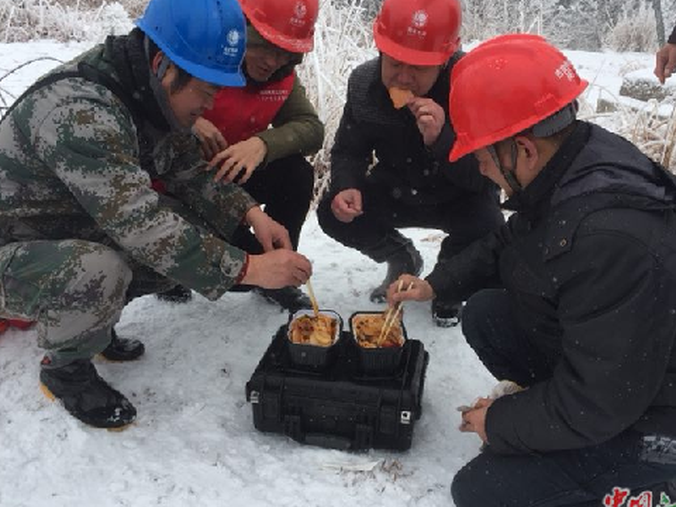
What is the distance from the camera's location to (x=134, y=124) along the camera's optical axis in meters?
1.92

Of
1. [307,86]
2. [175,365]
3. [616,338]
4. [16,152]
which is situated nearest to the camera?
[616,338]

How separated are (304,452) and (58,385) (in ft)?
2.79

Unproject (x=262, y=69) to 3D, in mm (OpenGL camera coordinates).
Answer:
(-304, 743, -2498)

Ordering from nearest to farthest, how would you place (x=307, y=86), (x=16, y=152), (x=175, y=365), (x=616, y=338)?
1. (x=616, y=338)
2. (x=16, y=152)
3. (x=175, y=365)
4. (x=307, y=86)

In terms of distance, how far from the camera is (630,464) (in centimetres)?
158

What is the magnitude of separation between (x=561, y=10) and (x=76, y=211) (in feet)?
42.1

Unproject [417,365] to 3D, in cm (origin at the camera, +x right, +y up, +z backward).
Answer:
(27, -37, -205)

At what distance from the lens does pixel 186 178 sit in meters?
2.40

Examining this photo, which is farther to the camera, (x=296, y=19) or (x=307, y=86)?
(x=307, y=86)

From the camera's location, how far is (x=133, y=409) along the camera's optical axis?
2.08m

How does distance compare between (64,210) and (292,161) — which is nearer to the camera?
(64,210)

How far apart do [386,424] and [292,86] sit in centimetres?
159

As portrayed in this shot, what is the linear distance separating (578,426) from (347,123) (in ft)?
5.91

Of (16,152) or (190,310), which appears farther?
(190,310)

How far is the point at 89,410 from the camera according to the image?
2.02 m

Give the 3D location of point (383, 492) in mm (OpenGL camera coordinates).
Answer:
(138, -720, -1851)

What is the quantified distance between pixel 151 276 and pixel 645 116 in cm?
302

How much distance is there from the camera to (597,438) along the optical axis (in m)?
1.47

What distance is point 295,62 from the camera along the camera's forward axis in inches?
102

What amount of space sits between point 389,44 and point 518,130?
3.70 feet

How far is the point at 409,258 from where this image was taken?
291 cm

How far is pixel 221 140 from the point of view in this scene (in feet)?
8.35
